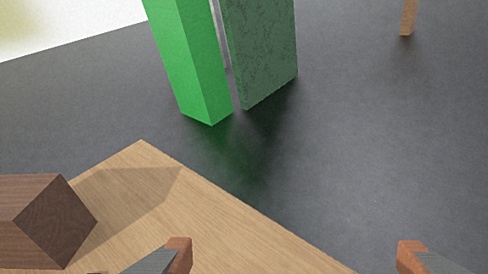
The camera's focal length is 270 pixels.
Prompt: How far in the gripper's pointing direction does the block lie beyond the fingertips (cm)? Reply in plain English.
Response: Roughly 10 cm.

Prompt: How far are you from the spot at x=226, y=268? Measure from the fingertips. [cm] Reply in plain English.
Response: Roughly 14 cm.

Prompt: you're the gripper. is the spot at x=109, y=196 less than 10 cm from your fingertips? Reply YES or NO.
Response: NO

